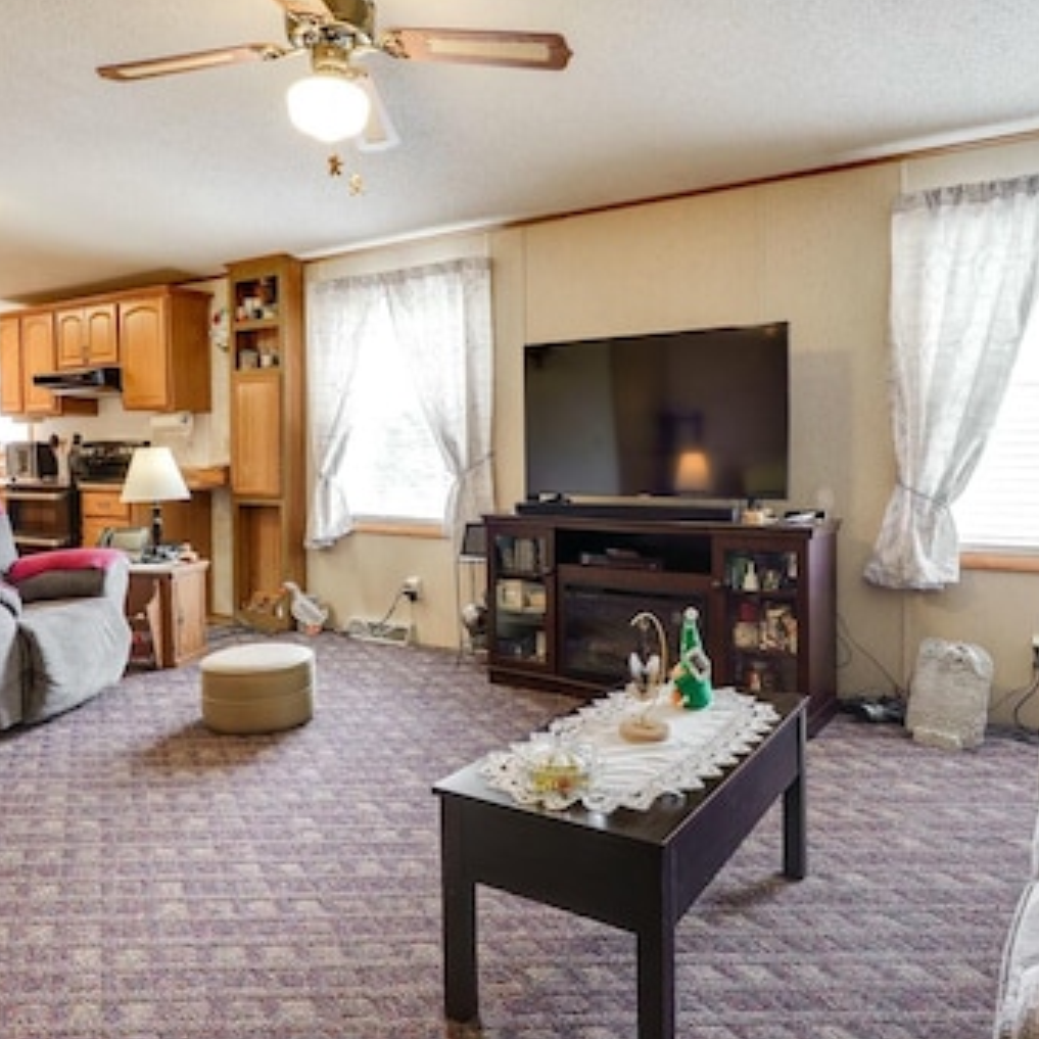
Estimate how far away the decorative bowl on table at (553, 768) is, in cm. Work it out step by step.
Endpoints: (514, 772), (592, 772)
Actual size ≈ 15.0 cm
Size in pixels = 592 − 514 = 78 px
Focal length ≈ 880 px
Distance = focal length × actual size ÷ size in pixels = 880 × 15.0 ÷ 78 = 169.2 cm
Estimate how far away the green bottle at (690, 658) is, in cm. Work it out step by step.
Endpoints: (686, 607), (694, 711)
Actual size ≈ 25.8 cm
Size in pixels = √((694 − 686)² + (711 − 607)²) = 104 px
Distance = focal length × actual size ÷ size in pixels = 880 × 25.8 ÷ 104 = 218.3 cm
